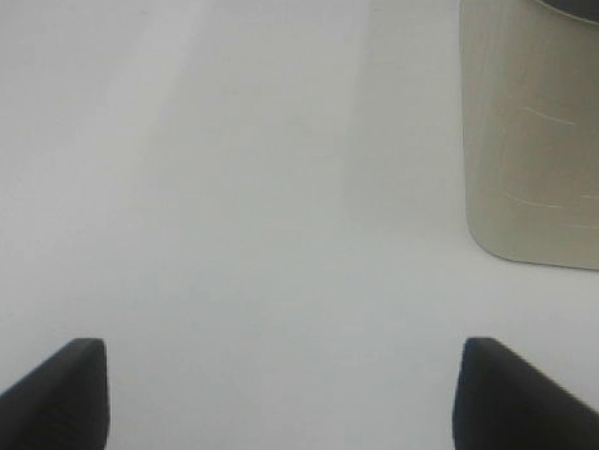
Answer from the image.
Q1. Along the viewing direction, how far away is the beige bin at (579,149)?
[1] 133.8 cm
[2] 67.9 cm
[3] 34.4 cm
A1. 3

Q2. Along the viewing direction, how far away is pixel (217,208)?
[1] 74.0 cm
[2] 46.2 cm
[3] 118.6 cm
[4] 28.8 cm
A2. 2

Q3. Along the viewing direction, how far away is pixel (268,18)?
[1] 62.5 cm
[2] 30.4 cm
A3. 1

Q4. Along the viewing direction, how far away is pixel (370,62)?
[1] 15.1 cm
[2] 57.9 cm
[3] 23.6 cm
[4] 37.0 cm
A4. 2

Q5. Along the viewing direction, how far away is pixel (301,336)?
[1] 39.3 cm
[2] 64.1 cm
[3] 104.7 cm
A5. 1

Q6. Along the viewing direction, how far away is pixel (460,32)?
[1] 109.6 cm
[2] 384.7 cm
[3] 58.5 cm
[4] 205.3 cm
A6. 3

